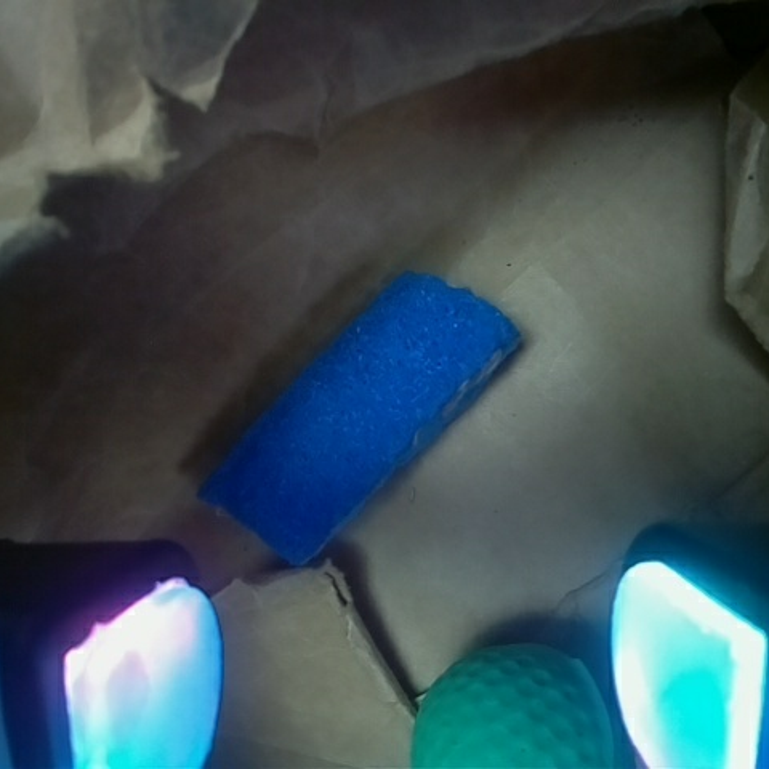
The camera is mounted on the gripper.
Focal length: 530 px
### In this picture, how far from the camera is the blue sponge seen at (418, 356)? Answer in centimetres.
approx. 10.4 cm

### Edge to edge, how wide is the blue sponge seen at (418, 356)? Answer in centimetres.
approx. 2.7 cm

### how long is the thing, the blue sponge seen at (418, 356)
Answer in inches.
approx. 2.7 in

